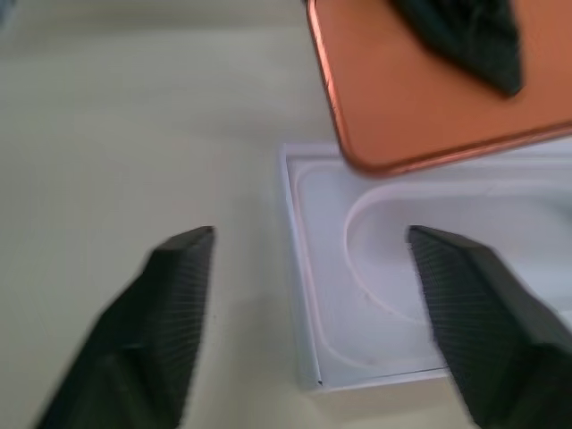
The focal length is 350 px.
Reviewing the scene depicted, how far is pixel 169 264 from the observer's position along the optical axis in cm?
7.2

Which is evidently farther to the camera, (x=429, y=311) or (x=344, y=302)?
(x=344, y=302)

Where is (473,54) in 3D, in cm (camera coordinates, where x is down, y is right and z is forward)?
(-5.1, 6.1, 11.0)

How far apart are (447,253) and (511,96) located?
0.07 m

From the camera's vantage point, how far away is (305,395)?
4.67 inches

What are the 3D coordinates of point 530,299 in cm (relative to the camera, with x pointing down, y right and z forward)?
(1.6, 4.5, 6.3)

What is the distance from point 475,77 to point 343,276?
0.08 meters

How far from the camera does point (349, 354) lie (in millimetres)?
123

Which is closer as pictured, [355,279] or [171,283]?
[171,283]

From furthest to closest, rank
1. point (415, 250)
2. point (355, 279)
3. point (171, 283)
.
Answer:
point (355, 279) → point (415, 250) → point (171, 283)

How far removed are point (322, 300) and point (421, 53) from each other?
3.66 inches

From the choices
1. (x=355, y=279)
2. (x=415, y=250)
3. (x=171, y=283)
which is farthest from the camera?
(x=355, y=279)

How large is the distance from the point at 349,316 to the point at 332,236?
0.03m

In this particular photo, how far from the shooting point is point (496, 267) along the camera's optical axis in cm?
7.0

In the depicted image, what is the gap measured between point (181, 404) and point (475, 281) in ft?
0.21

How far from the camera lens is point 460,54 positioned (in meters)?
0.11

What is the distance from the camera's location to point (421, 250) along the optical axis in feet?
0.31

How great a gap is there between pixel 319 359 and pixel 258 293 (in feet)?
0.11

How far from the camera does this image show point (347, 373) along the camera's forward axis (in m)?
0.12

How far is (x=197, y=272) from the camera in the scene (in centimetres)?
8.3

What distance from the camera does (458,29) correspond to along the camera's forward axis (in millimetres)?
110

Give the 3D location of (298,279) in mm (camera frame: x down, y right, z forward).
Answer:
(24, 6, 130)
